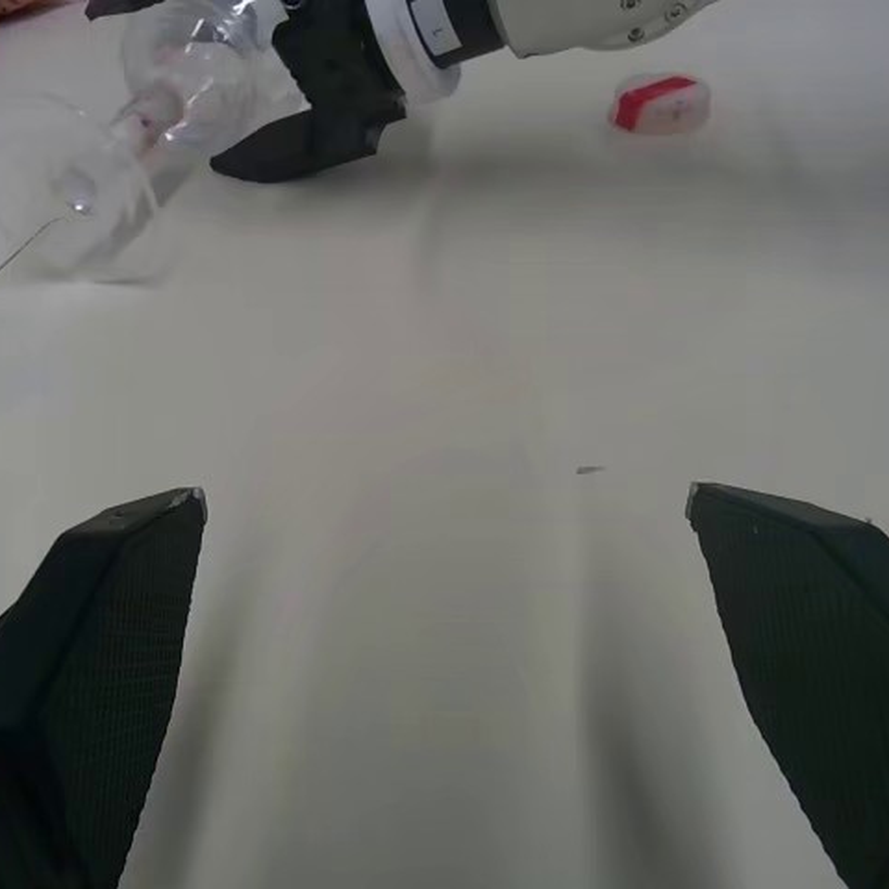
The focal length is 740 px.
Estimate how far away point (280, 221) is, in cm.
28.4
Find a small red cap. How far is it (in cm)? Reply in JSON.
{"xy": [660, 104], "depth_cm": 30.3}
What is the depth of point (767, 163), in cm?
28.0
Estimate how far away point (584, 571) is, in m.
0.161
